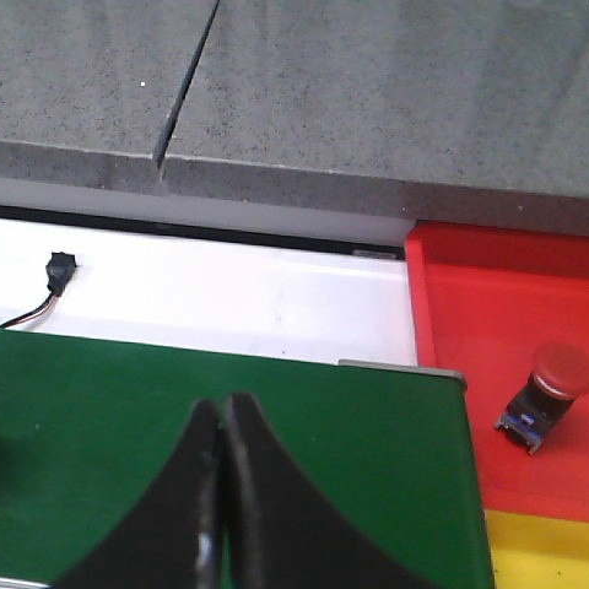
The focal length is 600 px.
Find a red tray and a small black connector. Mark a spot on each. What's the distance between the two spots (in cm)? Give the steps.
Red tray: at (496, 293), depth ≈ 51.3 cm
Small black connector: at (63, 264), depth ≈ 51.4 cm
Difference across the image ≈ 36.7 cm
Depth difference = 51.4 - 51.3 = 0.1 cm
Straight-line distance = √(difference across the image² + depth difference²) = √(36.7² + 0.1²) = 36.7 cm
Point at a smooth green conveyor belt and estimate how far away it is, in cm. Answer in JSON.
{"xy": [81, 417], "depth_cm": 35.3}
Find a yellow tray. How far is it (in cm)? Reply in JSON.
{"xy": [545, 552], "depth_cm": 36.4}
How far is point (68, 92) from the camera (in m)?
0.550
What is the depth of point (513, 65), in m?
0.594
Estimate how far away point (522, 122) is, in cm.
52.6
